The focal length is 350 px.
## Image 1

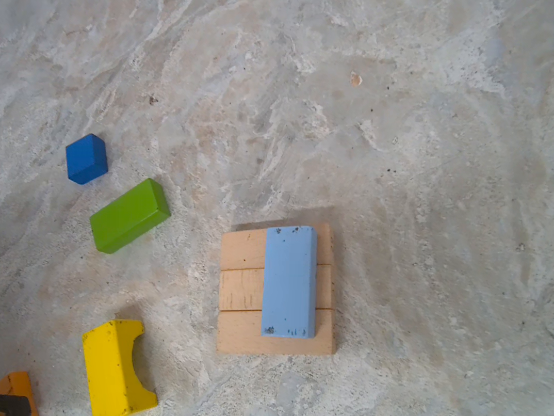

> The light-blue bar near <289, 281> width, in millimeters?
31 mm.
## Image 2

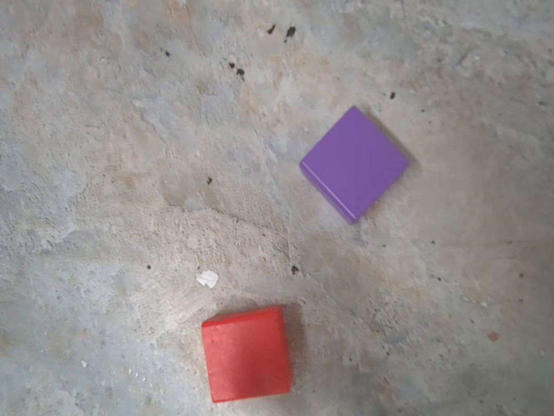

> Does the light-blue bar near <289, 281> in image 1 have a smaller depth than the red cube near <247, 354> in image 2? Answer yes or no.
No.
